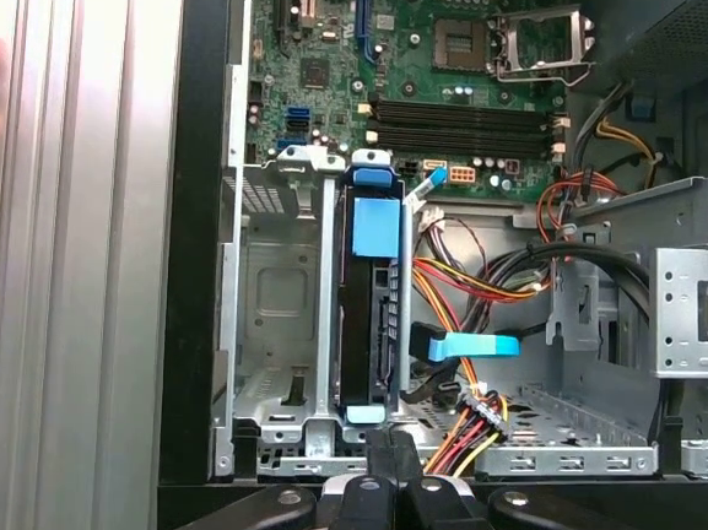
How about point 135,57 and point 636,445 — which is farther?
point 135,57

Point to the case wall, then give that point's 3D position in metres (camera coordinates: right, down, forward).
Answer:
[233, 257], at (-0.050, -0.003, 0.203)

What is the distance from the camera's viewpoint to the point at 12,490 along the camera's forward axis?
1.150 feet

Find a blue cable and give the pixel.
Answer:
(473, 345)

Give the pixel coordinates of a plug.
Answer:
(482,406)

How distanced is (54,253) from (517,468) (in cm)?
34.4

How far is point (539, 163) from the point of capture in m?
0.37

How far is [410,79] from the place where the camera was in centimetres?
36.8

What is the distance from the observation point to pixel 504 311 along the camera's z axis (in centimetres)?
37.8

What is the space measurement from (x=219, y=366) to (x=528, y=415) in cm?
21.1

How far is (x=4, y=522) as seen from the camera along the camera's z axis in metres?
0.35

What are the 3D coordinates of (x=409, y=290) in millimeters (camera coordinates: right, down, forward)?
(26, 12, 227)

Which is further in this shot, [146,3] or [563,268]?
[146,3]

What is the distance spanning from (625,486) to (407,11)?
0.34 meters

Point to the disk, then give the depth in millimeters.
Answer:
(369, 318), 221 millimeters

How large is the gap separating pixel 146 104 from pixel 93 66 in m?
0.05

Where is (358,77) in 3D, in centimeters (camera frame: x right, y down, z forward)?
(0.4, -14.1, 36.4)

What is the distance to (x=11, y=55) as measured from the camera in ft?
1.19

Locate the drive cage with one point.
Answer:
(243, 330)

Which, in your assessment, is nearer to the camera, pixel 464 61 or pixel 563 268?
pixel 563 268

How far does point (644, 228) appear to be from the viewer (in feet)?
0.93

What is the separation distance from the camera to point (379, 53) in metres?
0.36
